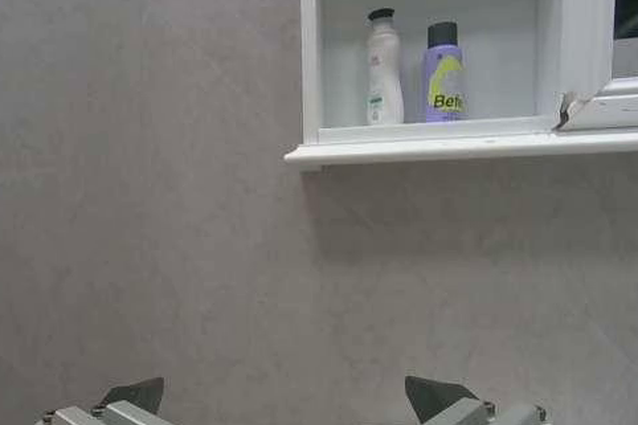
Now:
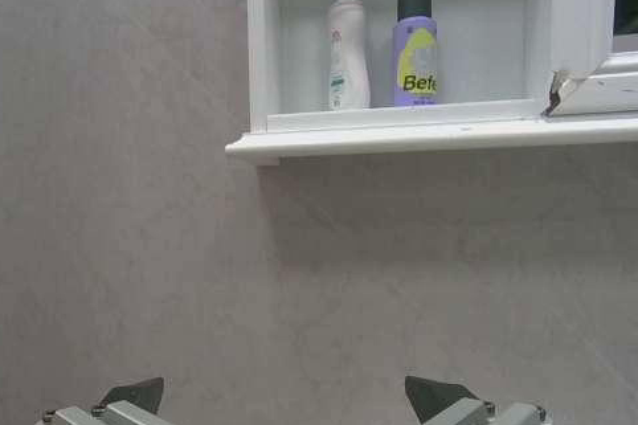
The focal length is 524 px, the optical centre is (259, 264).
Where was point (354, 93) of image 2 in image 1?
[390, 110]
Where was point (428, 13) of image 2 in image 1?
[454, 42]
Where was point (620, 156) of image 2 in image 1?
[618, 163]
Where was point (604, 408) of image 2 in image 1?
[605, 381]
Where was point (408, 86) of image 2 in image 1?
[438, 104]
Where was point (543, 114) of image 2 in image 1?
[554, 129]
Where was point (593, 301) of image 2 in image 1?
[596, 288]
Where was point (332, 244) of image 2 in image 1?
[368, 240]
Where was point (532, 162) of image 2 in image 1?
[543, 168]
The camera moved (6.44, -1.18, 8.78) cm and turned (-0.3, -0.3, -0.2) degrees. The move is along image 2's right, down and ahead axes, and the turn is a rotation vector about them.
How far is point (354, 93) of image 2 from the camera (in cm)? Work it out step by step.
Same point in image 1: (390, 110)
Lens distortion: small
With the camera's turn undone = (390, 110) rotated by (0.3, 0.3, 0.2) degrees = (394, 107)
Disparity in x = 394 − 354 = 40 px
Pixels from centre = 394 − 259 = 135 px
Depth = (focal length × move right − pixels from centre × move ahead) / disparity = (524 × 6.44 − 135 × 8.78) / 40 = (3374.56 − 1185.3) / 40 = 2189.26 / 40 = 54.7 cm
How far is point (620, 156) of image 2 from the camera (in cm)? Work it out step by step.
Same point in image 1: (618, 163)
Lens distortion: small
With the camera's turn undone = (618, 163) rotated by (0.3, 0.3, 0.2) degrees = (623, 161)
Disparity in y = 161 − 156 = 5 px, too small to triangulate
Estimated depth ≈ 53.9 cm
